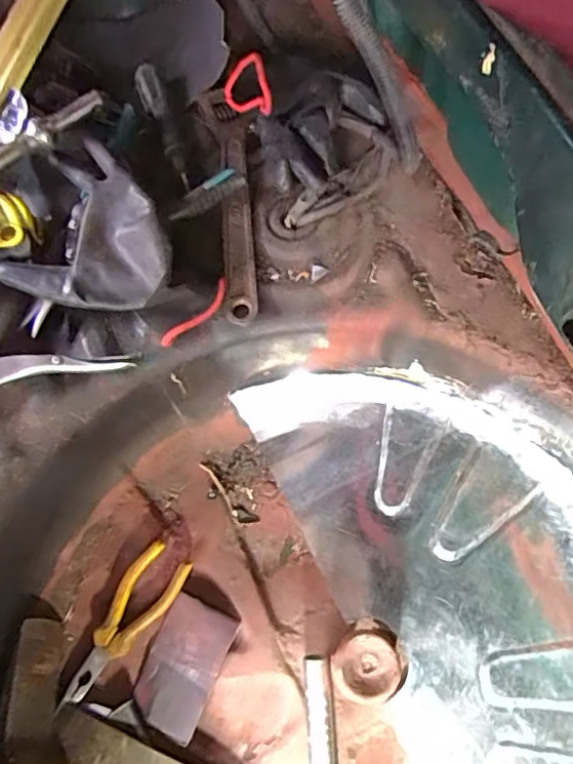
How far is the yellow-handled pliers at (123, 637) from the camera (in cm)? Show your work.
Edges: (180, 564), (74, 705)
True span across the line of sight ≈ 16.6 cm
Span in the image = √((180 - 74)² + (705 - 564)²) = 176 px
Focal length ≈ 570 px
Distance from the camera = focal length · true span / span in the image = 570 · 16.6 / 176 = 53.8 cm
